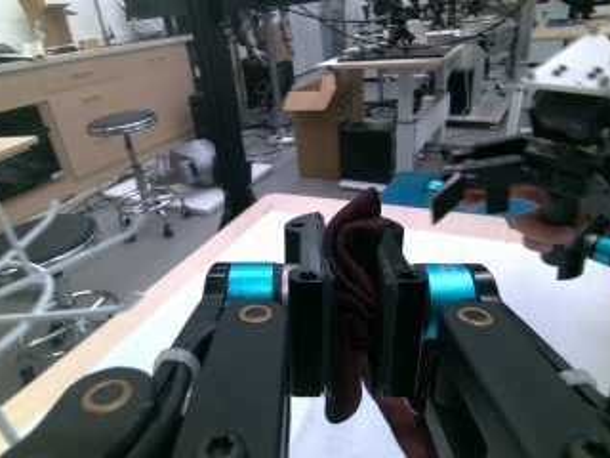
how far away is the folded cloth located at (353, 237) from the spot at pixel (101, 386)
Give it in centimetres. ~6.5 cm
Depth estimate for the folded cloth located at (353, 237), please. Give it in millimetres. ~103 mm
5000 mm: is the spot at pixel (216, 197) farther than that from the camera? no
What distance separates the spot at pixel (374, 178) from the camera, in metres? ~2.324 m
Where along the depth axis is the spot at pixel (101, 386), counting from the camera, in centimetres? ~5.6 cm
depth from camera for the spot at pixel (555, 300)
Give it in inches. ~18.5 in
